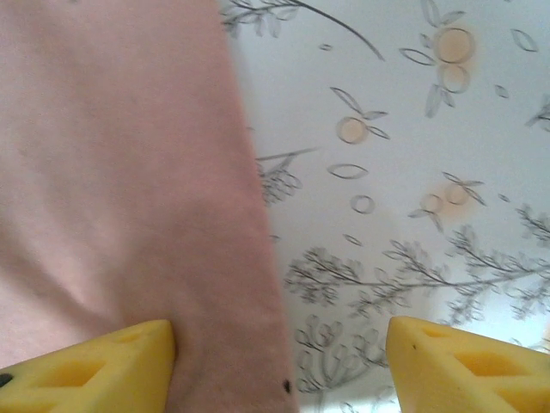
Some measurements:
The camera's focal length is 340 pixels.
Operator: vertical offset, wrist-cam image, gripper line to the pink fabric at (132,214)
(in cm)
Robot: Up 3.0 cm.
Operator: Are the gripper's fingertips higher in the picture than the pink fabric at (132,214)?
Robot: No.
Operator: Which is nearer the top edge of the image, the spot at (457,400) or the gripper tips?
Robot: The gripper tips.
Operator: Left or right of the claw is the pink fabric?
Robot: Left.
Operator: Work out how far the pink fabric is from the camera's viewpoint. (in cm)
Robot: 9.3 cm.
